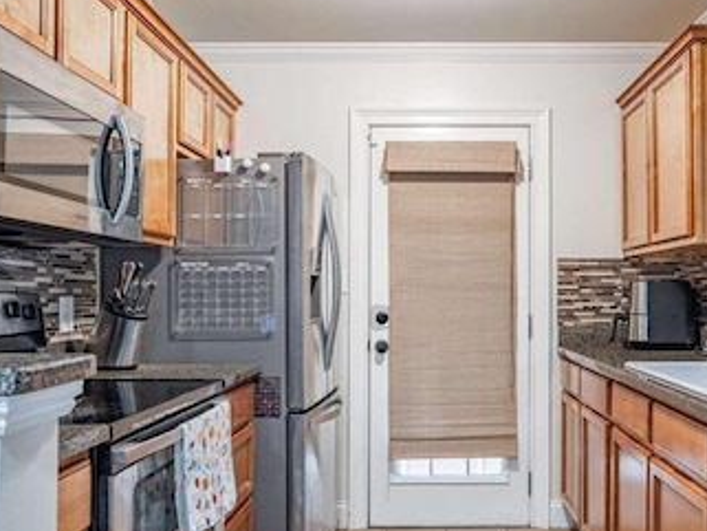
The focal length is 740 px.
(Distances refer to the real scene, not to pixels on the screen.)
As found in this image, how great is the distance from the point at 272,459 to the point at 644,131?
210 cm

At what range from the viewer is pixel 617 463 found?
2.46 meters

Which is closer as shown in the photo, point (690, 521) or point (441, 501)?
point (690, 521)

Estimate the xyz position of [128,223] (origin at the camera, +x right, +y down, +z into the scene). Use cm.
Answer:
(-66, -12, 233)

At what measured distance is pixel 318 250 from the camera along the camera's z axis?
9.82 feet

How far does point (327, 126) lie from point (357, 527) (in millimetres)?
2017

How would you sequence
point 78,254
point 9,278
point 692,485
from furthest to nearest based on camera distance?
point 78,254
point 9,278
point 692,485

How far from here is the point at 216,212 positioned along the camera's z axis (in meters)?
2.91

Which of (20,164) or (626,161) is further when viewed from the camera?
(626,161)

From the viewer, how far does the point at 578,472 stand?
3156mm

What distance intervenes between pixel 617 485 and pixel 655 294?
1.01 meters

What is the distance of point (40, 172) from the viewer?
6.08 ft

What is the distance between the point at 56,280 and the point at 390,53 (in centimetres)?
197

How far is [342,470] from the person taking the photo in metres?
3.64

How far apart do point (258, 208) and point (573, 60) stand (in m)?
1.86

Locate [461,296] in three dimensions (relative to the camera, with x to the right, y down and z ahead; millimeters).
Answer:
(543, 157, 3625)

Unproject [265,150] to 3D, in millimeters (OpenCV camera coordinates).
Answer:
(-426, -565, 3851)

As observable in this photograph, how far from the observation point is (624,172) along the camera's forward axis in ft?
11.5

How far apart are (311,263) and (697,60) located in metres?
1.61

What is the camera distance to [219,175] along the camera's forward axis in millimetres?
2920

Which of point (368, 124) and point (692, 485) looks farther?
point (368, 124)

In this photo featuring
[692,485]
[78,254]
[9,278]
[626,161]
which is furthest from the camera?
[626,161]

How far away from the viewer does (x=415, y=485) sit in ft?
11.9
